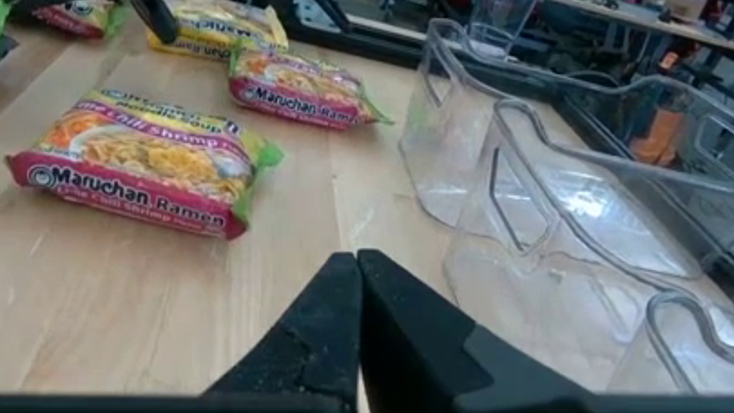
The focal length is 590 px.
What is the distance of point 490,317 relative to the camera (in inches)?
13.94

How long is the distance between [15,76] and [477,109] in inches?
13.20

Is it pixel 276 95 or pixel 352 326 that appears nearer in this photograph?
pixel 352 326

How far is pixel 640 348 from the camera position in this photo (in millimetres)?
201

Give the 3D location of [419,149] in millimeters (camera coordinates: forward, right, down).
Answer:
(459, 39, -45)

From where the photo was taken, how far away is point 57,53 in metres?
0.455

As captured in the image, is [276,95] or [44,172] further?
[276,95]

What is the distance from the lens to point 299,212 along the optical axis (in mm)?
378

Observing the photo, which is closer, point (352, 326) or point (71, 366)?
point (352, 326)

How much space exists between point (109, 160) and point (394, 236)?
186 mm

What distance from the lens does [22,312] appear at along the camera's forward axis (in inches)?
9.54

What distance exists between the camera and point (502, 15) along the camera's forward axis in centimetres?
79.5

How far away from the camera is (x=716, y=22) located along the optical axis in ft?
11.696

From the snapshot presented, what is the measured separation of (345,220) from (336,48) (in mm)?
349

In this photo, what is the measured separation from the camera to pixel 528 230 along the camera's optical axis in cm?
30.6

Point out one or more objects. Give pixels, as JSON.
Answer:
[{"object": "bins", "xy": [582, 189]}]

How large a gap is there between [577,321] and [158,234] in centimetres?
25.7

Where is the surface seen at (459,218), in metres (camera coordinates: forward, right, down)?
(0.401, 0.060, 0.007)
